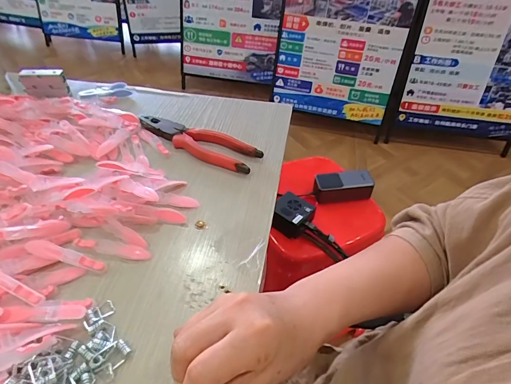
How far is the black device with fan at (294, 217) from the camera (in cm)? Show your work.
Opposite edges: (276, 200), (311, 221)
Actual span parallel to the image plane ~ 8.4 cm
Apparent span = sqrt((311 - 276)**2 + (221 - 200)**2) = 41 px
Focal length ~ 330 px
Distance from the camera = focal length * actual span / apparent span = 330 * 8.4 / 41 = 67.6 cm
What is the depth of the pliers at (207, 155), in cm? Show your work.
Opposite edges: (138, 117), (261, 158)
Actual span parallel to the image plane ~ 17.0 cm
Apparent span = sqrt((261 - 138)**2 + (158 - 117)**2) = 130 px
Distance from the camera = focal length * actual span / apparent span = 330 * 17.0 / 130 = 43.2 cm
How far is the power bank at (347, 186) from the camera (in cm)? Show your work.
Opposite edges: (313, 189), (374, 183)
Actual span parallel to the image plane ~ 13.9 cm
Apparent span = sqrt((374 - 313)**2 + (189 - 183)**2) = 61 px
Distance from the camera = focal length * actual span / apparent span = 330 * 13.9 / 61 = 75.2 cm
